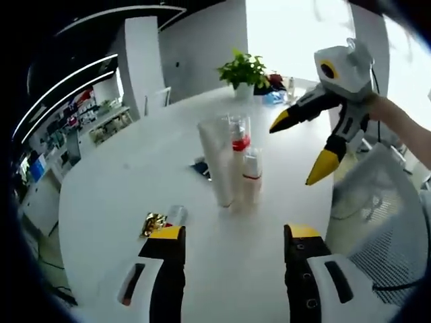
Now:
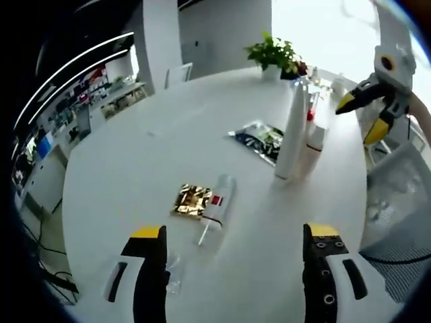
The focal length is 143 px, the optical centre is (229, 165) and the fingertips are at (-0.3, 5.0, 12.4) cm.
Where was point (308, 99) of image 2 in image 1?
[238, 129]
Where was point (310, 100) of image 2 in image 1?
[240, 130]
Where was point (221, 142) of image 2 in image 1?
[182, 173]
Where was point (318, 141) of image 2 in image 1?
[253, 170]
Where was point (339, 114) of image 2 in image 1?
[275, 132]
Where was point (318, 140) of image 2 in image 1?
[252, 170]
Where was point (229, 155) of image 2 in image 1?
[186, 185]
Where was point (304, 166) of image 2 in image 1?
[246, 193]
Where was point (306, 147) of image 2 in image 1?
[242, 176]
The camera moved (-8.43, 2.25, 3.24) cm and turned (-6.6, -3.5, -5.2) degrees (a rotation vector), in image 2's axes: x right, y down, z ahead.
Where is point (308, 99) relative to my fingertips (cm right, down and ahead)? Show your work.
Same point in image 1: (238, 129)
Lens distortion: too large to triangulate
Depth ≈ 16.8 cm
Right of the camera ≈ 11.5 cm
Down from the camera ≈ -9.6 cm
Offset = (right, down, depth) − fingertips = (11.5, -9.6, 16.8) − (-0.3, 5.0, 12.4) = (11.8, -14.6, 4.4) cm
Would closing now pinch that exact spot? no
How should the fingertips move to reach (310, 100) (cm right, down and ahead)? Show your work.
Same point in image 1: (240, 130)
Lens distortion: too large to triangulate
Depth ≈ 16.9 cm
Right of the camera ≈ 11.8 cm
Down from the camera ≈ -9.5 cm
Offset = (right, down, depth) − fingertips = (11.8, -9.5, 16.9) − (-0.3, 5.0, 12.4) = (12.1, -14.5, 4.5) cm
Would closing now pinch that exact spot? no
